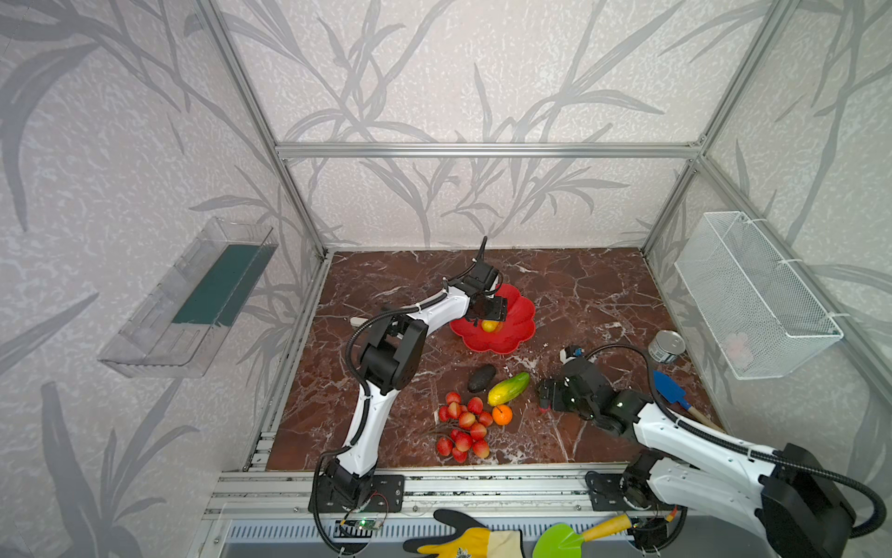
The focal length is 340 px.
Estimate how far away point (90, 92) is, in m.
0.513
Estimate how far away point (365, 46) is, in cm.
78.9
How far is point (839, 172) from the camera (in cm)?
63.5
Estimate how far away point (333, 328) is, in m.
1.034
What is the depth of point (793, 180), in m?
0.725
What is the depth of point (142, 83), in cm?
59.5
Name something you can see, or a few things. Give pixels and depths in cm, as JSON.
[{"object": "dark fake avocado", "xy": [482, 378], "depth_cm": 87.9}, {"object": "orange fake tangerine", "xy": [502, 415], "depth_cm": 83.9}, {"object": "green yellow fake mango", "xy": [500, 395], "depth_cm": 85.8}, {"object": "red fake lychee bunch", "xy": [469, 424], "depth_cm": 79.1}, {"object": "green circuit board", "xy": [363, 524], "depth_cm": 71.7}, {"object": "white wire mesh basket", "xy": [754, 324], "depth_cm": 79.2}]
